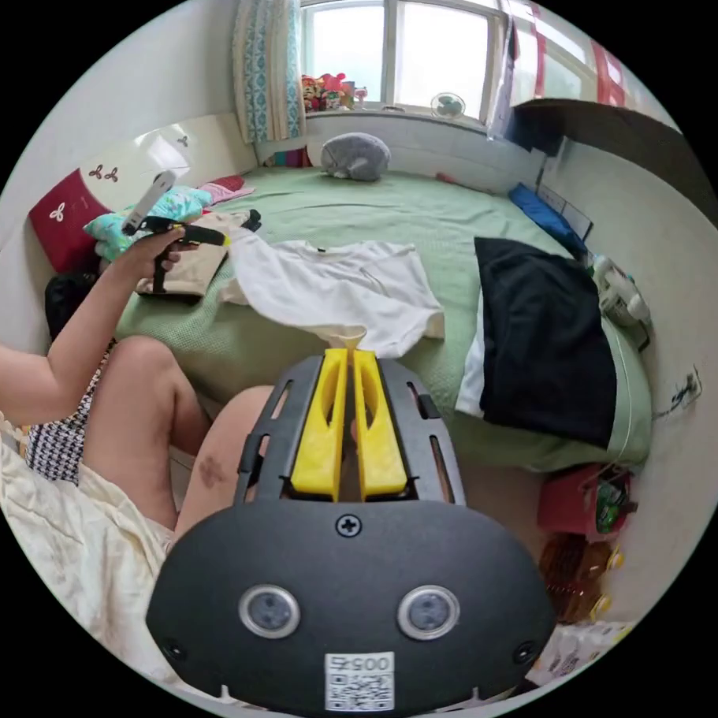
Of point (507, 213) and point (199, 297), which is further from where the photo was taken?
point (507, 213)

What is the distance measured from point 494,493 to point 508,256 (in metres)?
0.847

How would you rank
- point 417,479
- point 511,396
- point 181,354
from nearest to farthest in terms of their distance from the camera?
point 417,479
point 511,396
point 181,354

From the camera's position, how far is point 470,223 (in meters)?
0.735

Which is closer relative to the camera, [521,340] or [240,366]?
[521,340]

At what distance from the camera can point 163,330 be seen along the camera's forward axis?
1.475 feet

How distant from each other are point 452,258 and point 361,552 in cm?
64.8

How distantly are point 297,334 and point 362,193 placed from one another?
963 mm

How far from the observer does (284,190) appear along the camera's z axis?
3.232ft

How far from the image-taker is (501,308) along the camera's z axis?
32.9 cm

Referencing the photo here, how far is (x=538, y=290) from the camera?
1.026 feet

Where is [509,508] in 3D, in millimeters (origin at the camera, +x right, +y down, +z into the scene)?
(613, 605, 643)

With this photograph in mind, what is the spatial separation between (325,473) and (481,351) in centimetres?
35.3

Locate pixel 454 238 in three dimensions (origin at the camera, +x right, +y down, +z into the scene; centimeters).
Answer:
(31.4, -39.4, 62.2)

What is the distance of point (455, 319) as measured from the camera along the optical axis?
422 millimetres

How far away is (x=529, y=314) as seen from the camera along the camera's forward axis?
29.8 cm

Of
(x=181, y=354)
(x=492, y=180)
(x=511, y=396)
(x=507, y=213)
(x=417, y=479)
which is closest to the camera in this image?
(x=417, y=479)

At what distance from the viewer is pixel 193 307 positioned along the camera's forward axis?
1.581 ft

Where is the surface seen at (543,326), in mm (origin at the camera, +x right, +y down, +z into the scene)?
(309, -54, 291)

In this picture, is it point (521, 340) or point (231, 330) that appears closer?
point (521, 340)

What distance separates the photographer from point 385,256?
1.736 ft

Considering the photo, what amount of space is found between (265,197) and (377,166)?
693 mm

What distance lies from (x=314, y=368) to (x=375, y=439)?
0.149 feet
